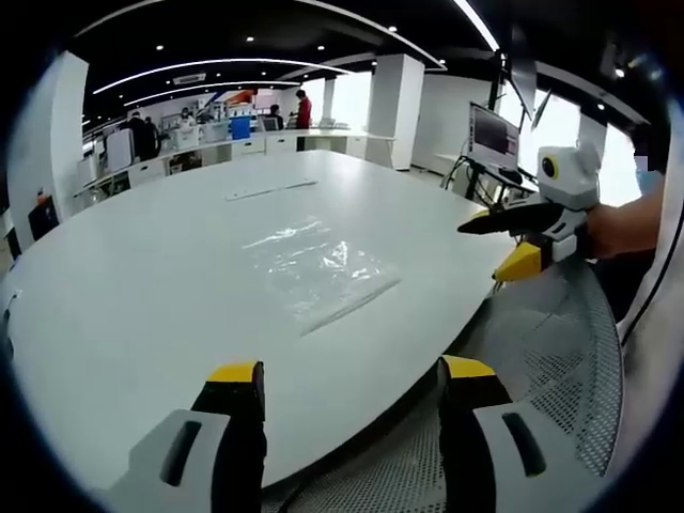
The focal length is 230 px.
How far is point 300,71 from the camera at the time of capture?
4985mm

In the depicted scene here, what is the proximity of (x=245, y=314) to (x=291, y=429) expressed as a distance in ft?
0.478

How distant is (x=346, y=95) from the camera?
482.6 cm

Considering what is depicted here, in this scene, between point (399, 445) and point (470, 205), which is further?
point (470, 205)

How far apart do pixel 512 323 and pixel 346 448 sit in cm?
22.4

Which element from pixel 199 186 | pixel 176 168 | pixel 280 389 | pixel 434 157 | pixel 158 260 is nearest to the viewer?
pixel 280 389

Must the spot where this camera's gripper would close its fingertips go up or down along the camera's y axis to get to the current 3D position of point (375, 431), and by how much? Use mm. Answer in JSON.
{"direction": "down", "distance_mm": 107}

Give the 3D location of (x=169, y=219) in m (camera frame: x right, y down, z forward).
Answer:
(-0.439, -0.092, 0.423)

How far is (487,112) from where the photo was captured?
2.173ft

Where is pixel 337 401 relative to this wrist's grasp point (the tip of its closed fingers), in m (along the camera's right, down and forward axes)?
(-0.007, 0.080, 0.051)

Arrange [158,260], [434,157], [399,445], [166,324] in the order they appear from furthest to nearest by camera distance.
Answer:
[434,157]
[158,260]
[166,324]
[399,445]

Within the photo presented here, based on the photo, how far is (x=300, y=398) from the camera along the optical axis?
174 millimetres

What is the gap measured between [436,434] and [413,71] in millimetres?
5043

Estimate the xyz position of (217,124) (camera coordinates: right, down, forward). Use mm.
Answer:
(-1474, -1497, 1918)

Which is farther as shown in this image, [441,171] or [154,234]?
[441,171]

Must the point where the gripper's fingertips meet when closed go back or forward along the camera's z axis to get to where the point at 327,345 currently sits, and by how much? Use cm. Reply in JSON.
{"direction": "forward", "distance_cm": 10.2}

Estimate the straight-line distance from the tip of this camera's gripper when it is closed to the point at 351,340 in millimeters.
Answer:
118

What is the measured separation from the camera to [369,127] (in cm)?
414.9

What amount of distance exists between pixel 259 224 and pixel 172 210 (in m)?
0.306

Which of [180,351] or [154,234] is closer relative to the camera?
[180,351]

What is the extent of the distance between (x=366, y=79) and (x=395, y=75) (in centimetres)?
141.7

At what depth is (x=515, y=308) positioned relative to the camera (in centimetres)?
22.7

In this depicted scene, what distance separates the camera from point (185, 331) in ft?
0.675

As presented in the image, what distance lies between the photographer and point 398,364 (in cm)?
21.2

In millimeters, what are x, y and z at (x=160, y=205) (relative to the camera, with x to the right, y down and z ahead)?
(-557, -153, 489)

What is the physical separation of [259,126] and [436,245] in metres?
4.219

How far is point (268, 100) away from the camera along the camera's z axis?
4.216 metres
